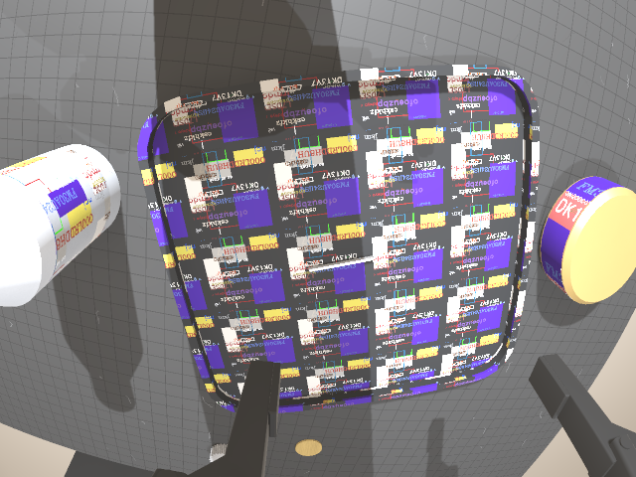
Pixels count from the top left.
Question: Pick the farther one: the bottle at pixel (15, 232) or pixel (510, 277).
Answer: pixel (510, 277)

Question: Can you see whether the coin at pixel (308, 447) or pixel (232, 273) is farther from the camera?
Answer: coin at pixel (308, 447)

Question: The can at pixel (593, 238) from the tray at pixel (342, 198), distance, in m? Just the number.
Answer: 0.163

